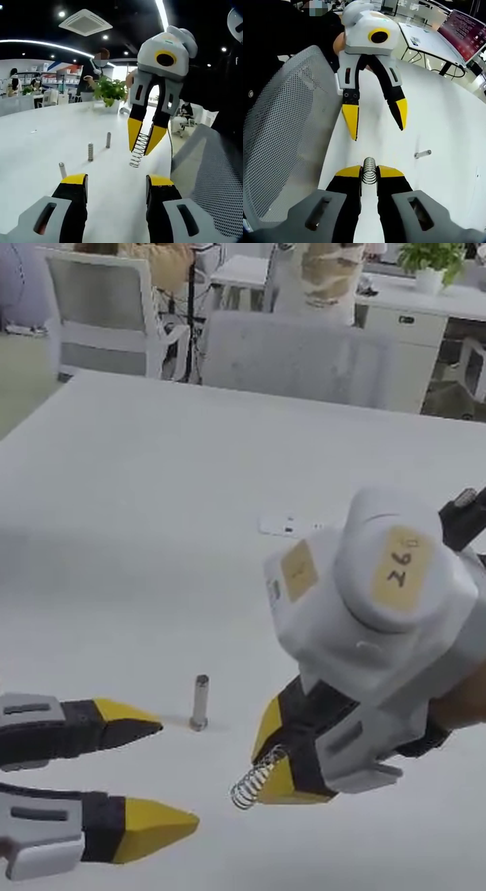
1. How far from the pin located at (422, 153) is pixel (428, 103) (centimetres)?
around 19.5cm
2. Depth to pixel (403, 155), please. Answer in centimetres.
around 24.4cm
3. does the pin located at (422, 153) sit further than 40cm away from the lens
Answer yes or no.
no
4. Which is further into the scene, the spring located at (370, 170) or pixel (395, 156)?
pixel (395, 156)
